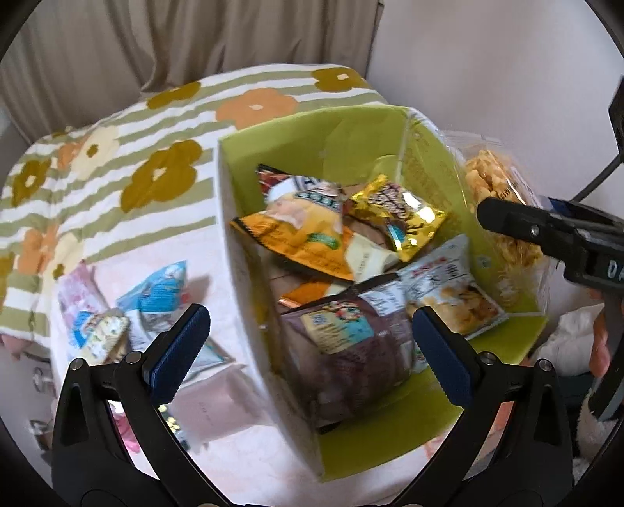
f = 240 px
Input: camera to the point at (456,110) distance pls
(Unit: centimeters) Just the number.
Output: 70.4
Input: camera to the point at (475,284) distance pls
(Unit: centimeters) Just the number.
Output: 21.1
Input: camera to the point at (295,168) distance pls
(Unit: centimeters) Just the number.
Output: 28.6
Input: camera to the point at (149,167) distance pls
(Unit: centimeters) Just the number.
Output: 61.4
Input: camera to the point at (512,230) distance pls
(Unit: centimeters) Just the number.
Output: 8.8
